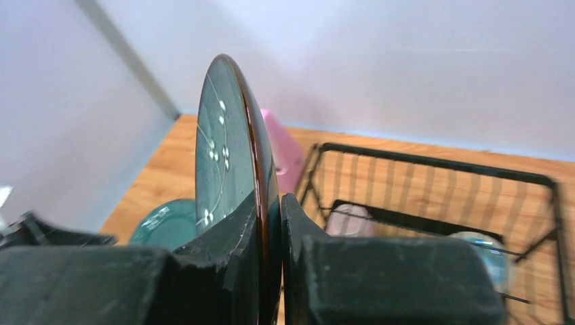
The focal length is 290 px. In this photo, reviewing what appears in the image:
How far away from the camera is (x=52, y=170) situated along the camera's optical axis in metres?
0.683

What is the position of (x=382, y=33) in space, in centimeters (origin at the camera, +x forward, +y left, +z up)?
(50.1, -16.9, 22.1)

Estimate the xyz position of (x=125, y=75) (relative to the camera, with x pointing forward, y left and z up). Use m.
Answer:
(0.804, 0.444, 0.238)

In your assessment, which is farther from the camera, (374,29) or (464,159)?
(464,159)

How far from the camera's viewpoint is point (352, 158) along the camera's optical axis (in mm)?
688

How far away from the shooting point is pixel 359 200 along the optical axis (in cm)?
62.0

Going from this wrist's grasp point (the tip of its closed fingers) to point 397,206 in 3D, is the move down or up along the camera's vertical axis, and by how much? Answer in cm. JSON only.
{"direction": "down", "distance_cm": 7.6}

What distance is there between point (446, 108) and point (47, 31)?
2.838 ft

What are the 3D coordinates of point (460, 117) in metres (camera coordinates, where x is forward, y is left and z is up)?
(0.582, -0.355, 0.087)

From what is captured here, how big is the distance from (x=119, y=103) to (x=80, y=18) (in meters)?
0.216

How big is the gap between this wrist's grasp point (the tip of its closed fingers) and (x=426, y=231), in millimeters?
438

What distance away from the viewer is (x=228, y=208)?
215 millimetres

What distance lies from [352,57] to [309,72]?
0.105 meters

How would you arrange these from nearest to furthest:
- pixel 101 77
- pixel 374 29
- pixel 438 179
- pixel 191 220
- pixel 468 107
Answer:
1. pixel 374 29
2. pixel 468 107
3. pixel 438 179
4. pixel 191 220
5. pixel 101 77

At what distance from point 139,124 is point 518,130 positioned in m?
0.941

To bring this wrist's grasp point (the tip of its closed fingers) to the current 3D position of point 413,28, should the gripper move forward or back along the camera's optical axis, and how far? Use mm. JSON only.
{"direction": "forward", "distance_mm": 325}

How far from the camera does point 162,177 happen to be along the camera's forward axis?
31.93 inches

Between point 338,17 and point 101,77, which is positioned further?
point 101,77

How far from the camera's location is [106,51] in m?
0.748

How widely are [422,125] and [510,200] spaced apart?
0.217 m

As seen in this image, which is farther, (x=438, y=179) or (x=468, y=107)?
(x=438, y=179)

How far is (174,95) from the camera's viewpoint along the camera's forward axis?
90.2 centimetres

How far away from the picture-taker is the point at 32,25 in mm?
610

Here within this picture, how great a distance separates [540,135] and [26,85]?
104.6 centimetres

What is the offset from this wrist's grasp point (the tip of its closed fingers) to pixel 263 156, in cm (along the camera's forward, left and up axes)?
(-2.7, 0.3, 2.0)

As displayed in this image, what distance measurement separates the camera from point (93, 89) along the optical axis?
73.8 cm

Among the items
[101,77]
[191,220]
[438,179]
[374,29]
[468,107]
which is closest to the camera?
[374,29]
